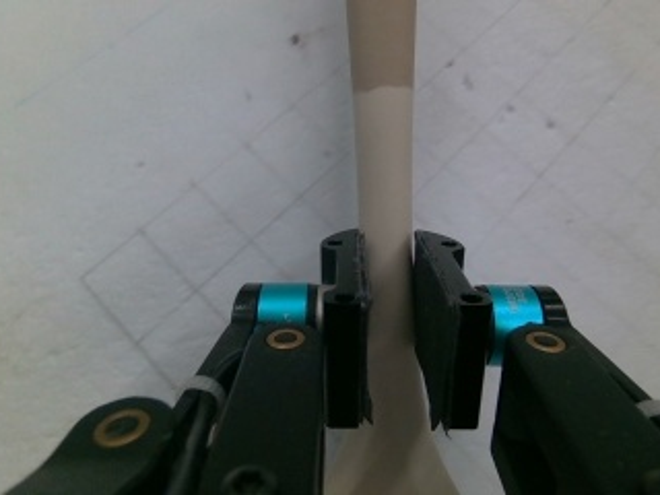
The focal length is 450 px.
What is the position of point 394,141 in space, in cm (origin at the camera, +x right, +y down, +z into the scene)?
(1.4, -2.3, 9.5)

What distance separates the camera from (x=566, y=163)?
146 mm

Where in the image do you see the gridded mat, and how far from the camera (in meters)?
[95, 155], 0.137 meters

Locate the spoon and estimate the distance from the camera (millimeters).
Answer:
[382, 168], 95 millimeters

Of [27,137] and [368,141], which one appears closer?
[368,141]

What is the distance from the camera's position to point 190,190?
135mm

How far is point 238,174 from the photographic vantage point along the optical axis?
0.138 metres

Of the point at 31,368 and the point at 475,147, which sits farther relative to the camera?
the point at 475,147

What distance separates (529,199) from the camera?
14.1cm

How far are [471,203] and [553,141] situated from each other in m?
0.040

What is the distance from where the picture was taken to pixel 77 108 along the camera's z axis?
0.142m

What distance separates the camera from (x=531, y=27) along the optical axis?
0.165 meters

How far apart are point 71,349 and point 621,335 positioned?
15.4 centimetres

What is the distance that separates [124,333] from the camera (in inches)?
4.74

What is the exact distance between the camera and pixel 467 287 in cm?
7.9

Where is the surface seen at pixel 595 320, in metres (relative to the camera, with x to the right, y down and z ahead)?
(0.078, 0.022, 0.129)

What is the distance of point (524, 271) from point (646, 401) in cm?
7.5

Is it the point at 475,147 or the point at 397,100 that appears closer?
the point at 397,100

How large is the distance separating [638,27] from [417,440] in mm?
177
